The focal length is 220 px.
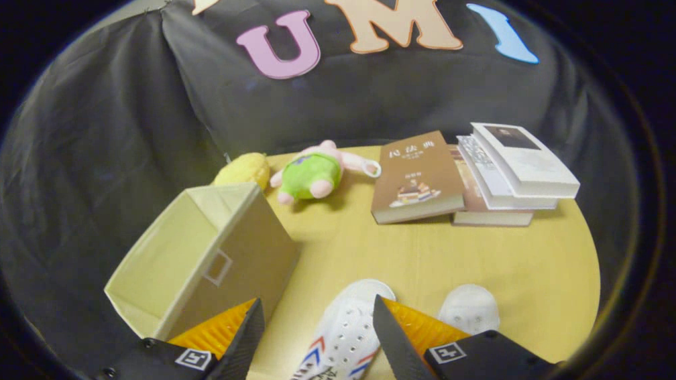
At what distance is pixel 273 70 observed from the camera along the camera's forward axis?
66.5 cm

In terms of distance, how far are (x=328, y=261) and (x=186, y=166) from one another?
0.795m

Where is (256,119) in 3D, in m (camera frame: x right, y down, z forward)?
(-0.316, -0.334, 0.802)

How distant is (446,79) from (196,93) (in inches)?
37.44

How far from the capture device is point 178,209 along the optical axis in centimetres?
33.4

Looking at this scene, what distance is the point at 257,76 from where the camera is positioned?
67.9 cm

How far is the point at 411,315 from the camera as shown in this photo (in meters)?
0.100

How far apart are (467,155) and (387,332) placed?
45.3 cm

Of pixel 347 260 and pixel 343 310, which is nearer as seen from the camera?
pixel 343 310

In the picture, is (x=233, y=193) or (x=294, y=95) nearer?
(x=233, y=193)

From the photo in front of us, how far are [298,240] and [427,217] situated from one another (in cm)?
24.3

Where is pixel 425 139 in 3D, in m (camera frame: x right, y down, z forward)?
(0.216, -0.147, 0.505)

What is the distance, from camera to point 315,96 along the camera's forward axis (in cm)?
71.1

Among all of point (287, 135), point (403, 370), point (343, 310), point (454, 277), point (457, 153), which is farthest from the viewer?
point (287, 135)

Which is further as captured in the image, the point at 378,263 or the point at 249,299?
the point at 378,263

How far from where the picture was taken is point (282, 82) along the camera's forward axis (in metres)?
0.689

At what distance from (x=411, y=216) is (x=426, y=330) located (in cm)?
27.9

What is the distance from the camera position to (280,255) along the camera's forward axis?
32.2cm

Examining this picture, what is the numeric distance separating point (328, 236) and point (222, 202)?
201 millimetres

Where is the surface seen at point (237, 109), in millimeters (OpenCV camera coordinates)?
(-392, -390, 775)

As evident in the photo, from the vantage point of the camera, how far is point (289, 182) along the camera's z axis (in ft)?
1.467

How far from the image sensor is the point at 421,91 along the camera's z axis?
608mm

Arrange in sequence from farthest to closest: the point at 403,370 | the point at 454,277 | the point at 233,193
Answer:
the point at 233,193
the point at 454,277
the point at 403,370
